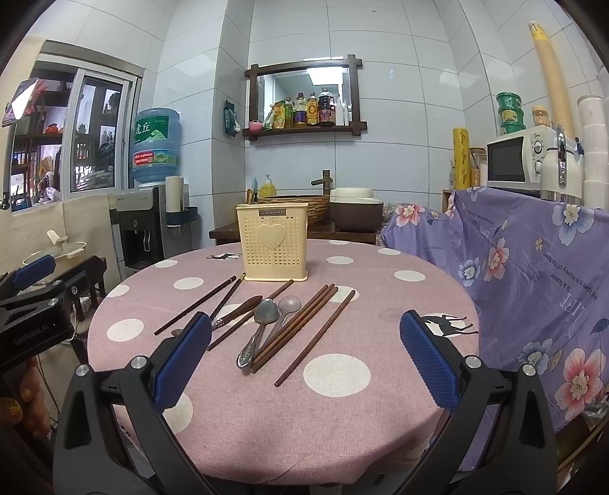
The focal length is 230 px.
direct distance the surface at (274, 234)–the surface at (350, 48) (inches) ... 60
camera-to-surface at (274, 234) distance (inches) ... 18
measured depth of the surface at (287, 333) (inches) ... 12
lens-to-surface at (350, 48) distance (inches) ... 45
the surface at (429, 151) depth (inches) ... 49
